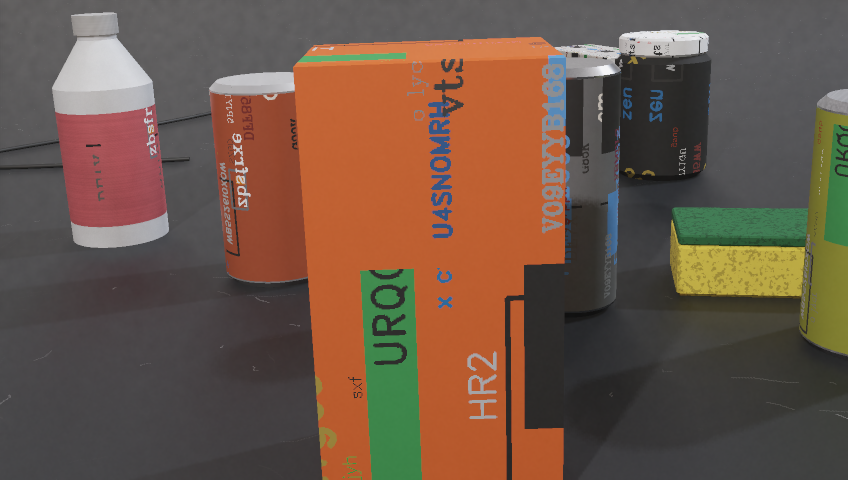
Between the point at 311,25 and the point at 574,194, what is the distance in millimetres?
2073

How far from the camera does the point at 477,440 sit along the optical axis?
358mm

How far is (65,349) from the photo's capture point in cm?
52.1

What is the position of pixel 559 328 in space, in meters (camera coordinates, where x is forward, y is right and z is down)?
(0.346, 0.047, 0.031)

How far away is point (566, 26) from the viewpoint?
222.4 centimetres

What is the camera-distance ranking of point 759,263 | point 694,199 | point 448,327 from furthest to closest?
point 694,199, point 759,263, point 448,327

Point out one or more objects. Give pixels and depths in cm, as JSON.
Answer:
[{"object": "can", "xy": [259, 178], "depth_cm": 58.0}, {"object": "bottle", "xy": [109, 140], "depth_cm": 67.5}]

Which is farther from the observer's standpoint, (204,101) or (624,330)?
(204,101)

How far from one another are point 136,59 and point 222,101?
1385mm

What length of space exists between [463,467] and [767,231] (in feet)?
0.909

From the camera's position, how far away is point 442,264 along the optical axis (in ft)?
1.111

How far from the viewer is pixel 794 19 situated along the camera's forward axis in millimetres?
2198

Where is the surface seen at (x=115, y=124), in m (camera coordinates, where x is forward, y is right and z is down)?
(0.674, -0.208, -0.078)

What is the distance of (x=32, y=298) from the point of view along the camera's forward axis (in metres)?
0.599

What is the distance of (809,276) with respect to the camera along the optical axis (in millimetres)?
483

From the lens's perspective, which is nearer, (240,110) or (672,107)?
(240,110)

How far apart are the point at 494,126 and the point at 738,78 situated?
1.138 metres

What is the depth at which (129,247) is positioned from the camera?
2.279 feet
